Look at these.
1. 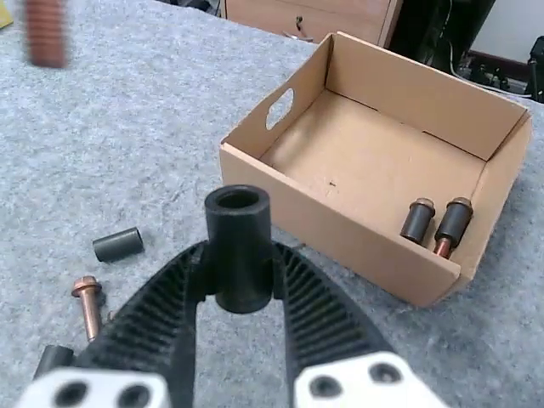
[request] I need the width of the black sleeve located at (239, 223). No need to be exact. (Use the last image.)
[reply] 2 cm
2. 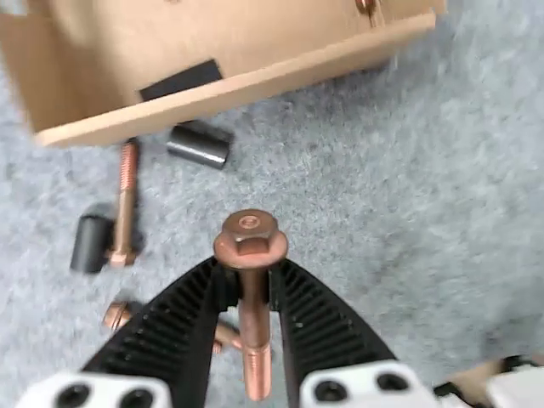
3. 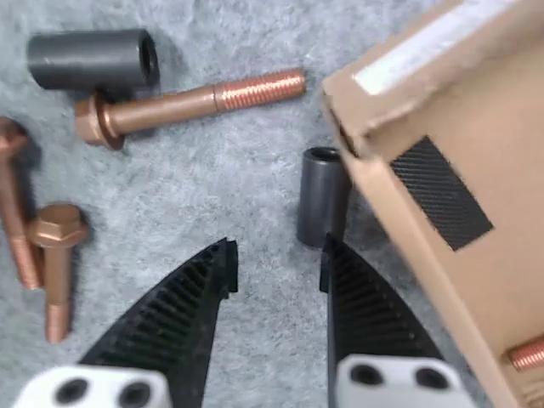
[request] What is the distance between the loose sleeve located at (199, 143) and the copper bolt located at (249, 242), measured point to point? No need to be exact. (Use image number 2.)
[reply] 12 cm
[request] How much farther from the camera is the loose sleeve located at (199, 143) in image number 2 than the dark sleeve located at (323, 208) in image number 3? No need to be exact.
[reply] 9 cm
